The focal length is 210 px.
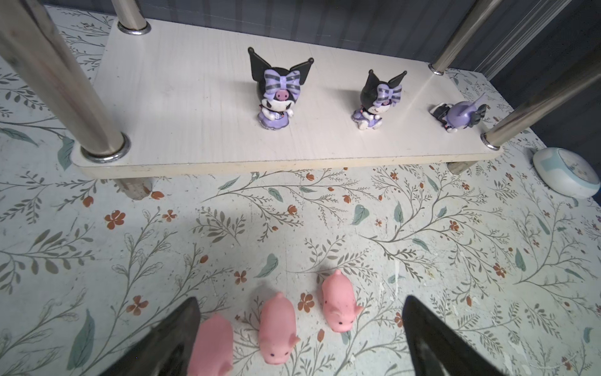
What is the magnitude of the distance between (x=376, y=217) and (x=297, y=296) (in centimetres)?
14.0

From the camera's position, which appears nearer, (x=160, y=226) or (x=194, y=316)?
(x=194, y=316)

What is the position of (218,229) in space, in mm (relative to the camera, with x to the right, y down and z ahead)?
(-86, 40, 220)

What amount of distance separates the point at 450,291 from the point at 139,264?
33.6 cm

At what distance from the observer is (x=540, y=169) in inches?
16.45

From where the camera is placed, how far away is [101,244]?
0.188m

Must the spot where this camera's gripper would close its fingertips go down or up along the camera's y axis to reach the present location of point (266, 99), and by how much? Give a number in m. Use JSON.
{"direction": "up", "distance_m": 0.122}

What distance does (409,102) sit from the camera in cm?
30.8

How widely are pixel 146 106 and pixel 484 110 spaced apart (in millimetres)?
385

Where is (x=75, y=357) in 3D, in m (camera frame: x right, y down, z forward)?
(-0.164, 0.115, 0.152)

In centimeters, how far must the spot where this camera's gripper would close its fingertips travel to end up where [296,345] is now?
12.6

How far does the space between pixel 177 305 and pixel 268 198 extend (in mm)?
128

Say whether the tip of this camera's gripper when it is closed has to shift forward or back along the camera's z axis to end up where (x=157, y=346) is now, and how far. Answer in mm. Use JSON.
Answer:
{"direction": "back", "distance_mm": 27}

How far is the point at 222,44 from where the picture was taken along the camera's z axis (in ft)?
0.854

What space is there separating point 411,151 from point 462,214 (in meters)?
0.151

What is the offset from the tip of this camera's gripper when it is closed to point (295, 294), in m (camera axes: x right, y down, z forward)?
(-0.004, 0.047, 0.115)

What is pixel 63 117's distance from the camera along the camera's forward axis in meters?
0.129

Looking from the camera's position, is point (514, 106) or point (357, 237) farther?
point (514, 106)

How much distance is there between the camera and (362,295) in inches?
8.91

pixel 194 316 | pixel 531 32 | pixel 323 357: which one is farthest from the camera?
pixel 531 32

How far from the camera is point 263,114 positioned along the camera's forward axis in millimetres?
203

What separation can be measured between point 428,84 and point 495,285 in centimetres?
29.3

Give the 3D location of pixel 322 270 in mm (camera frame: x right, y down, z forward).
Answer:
(23, 82, 227)

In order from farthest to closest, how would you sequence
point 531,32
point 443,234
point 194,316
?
point 531,32
point 443,234
point 194,316

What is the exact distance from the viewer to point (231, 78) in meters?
0.235

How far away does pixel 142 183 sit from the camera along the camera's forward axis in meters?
0.203

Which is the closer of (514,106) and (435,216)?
(435,216)
